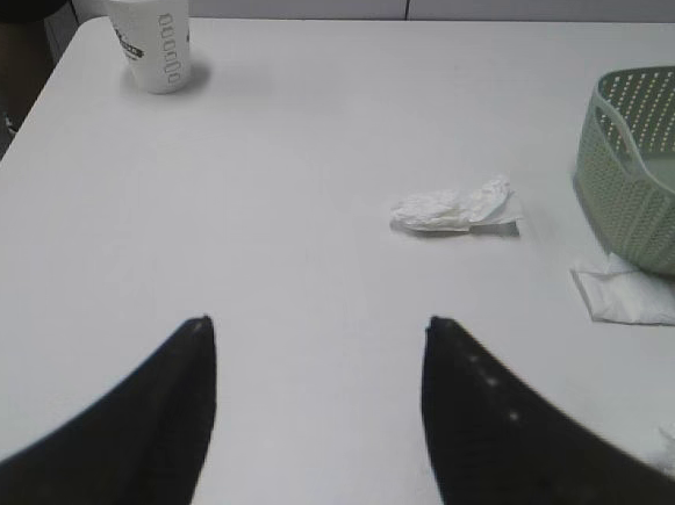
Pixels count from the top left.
L/R of the basket at (626, 161) w.r.t. gripper - right
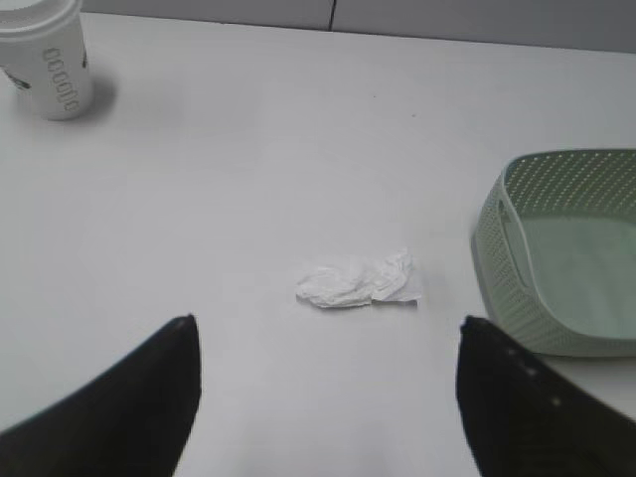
L/R of the basket at (555, 234) w.r.t. gripper - right
